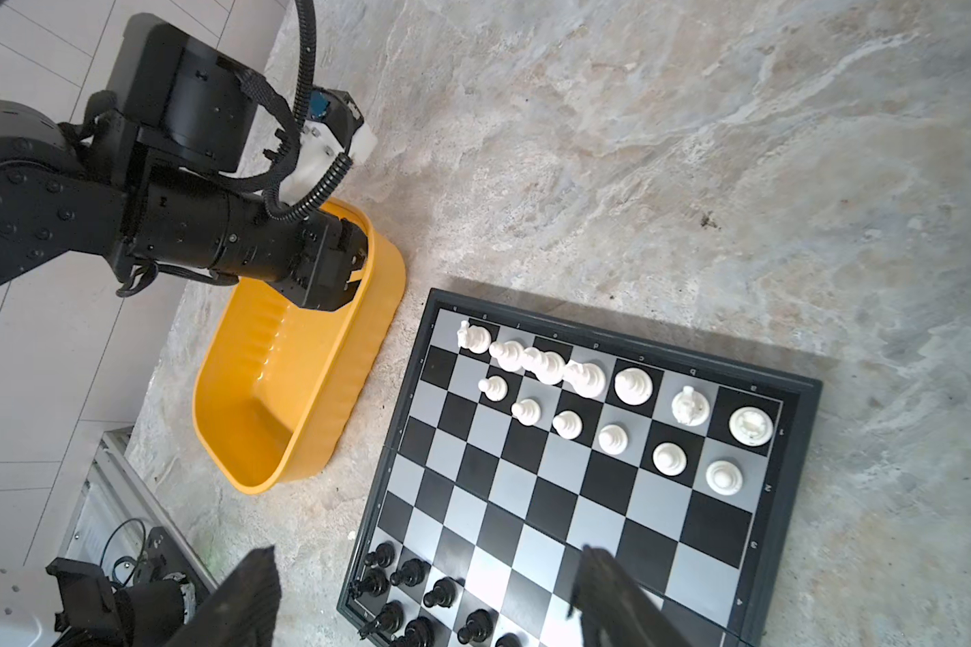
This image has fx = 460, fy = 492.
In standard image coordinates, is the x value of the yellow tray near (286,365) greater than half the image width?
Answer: no
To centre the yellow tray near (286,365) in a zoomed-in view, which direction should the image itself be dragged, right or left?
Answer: right
